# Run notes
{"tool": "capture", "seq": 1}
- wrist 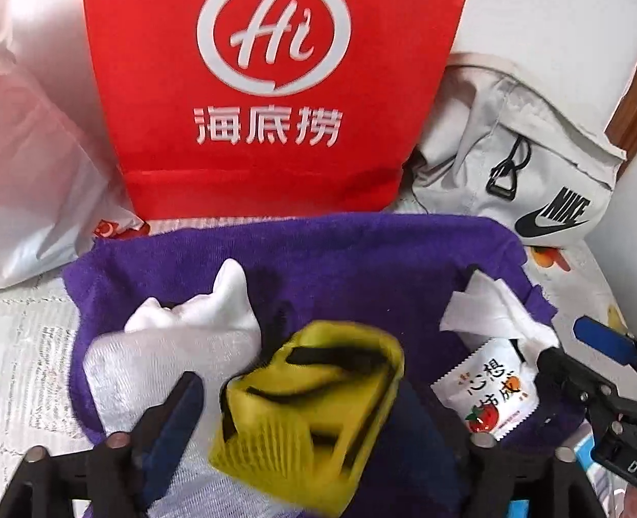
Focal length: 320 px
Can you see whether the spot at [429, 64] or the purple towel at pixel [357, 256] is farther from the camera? In terms of distance to the camera, between the spot at [429, 64] and the purple towel at pixel [357, 256] the larger belongs to the purple towel at pixel [357, 256].
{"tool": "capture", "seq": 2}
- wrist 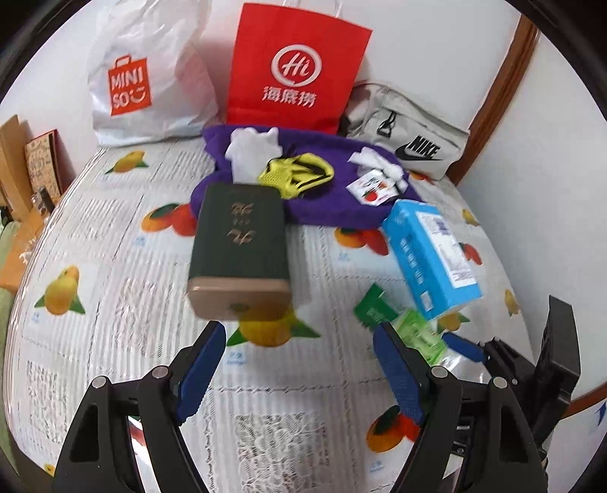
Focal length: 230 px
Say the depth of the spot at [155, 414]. The camera sees the spot at [155, 414] at a depth of 49 mm.
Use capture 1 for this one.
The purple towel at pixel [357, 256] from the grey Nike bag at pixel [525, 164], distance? From the purple towel at pixel [357, 256] to the grey Nike bag at pixel [525, 164] it is 187 mm.
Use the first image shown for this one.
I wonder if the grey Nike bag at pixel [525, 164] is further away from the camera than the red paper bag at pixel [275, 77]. Yes
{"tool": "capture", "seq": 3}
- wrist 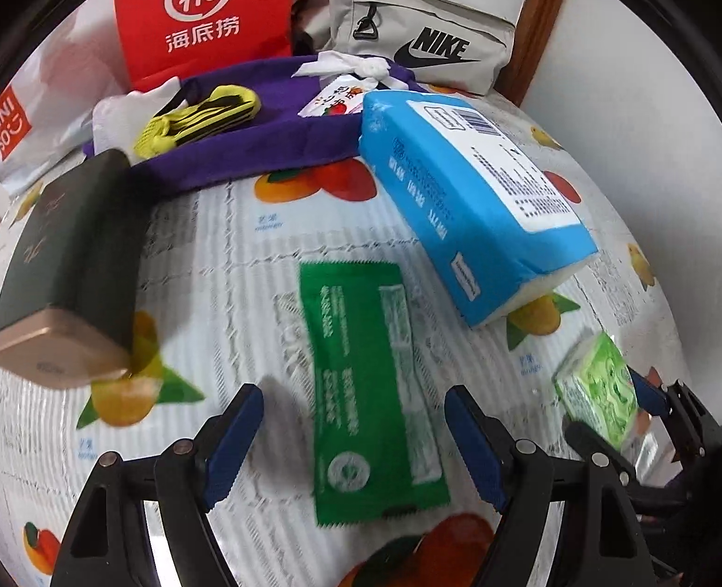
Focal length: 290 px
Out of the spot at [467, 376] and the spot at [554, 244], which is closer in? When the spot at [467, 376] and the spot at [554, 244] are compared by distance to the camera, the closer is the spot at [554, 244].
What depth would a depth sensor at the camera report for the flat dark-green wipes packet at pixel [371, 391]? In camera coordinates, the flat dark-green wipes packet at pixel [371, 391] has a depth of 122 mm.
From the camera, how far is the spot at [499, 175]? Measured from the camera, the spot at [499, 175] is 125 mm away.
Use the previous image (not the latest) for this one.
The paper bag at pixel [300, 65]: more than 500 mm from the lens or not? No
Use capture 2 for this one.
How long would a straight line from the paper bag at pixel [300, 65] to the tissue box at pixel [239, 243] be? In the real scene, the paper bag at pixel [300, 65] and the tissue box at pixel [239, 243] are separated by 352 mm, point to point.
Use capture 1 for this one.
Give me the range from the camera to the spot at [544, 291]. Judging by eye, the spot at [544, 291] is 285 mm from the camera.
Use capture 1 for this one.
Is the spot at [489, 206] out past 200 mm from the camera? Yes
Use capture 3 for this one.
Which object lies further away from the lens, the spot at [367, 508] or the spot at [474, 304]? Of the spot at [367, 508] and the spot at [474, 304], the one with the larger depth is the spot at [474, 304].
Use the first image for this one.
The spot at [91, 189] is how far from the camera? Seen from the camera, the spot at [91, 189] lies at a depth of 196 mm.
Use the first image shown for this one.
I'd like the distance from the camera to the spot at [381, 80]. Measured from the camera, the spot at [381, 80] is 176 mm away.
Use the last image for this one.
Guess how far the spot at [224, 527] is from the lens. The distance between the lens and the spot at [224, 527] is 81 mm.
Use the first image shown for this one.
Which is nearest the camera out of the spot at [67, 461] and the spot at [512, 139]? Of the spot at [512, 139] and the spot at [67, 461], the one nearer the lens is the spot at [67, 461].
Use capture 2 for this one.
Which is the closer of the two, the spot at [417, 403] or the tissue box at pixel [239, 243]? Measured from the camera, the closer of the spot at [417, 403] and the tissue box at pixel [239, 243] is the spot at [417, 403].
